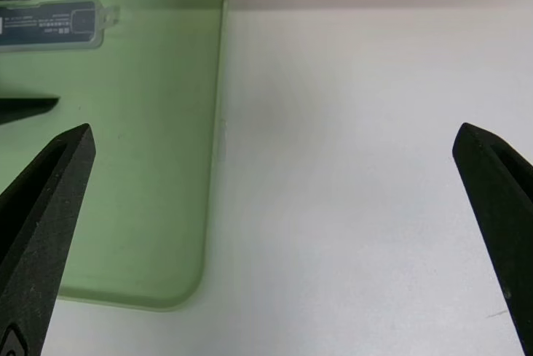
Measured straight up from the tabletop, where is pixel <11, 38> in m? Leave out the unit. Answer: 0.018
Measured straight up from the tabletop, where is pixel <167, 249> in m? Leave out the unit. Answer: 0.000
